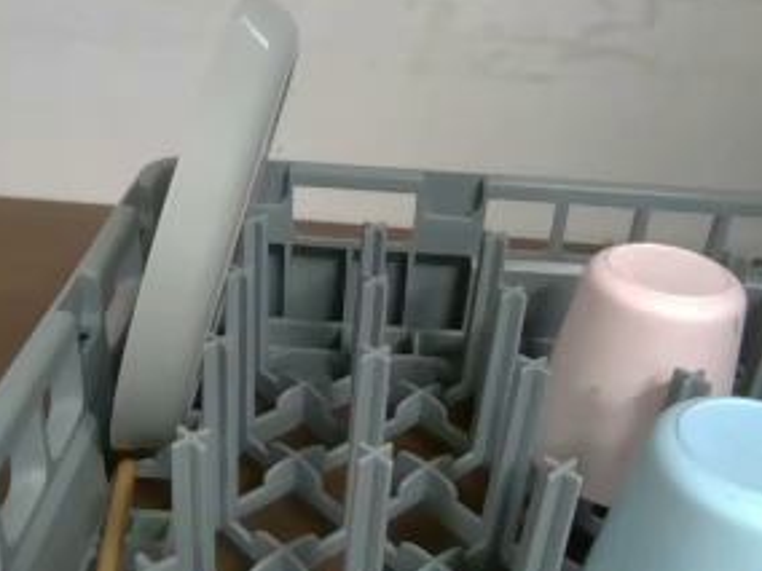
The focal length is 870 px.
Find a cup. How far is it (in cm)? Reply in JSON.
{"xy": [653, 323], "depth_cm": 30.4}
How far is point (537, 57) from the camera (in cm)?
60.0
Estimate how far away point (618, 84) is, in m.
0.609
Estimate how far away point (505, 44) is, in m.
0.597
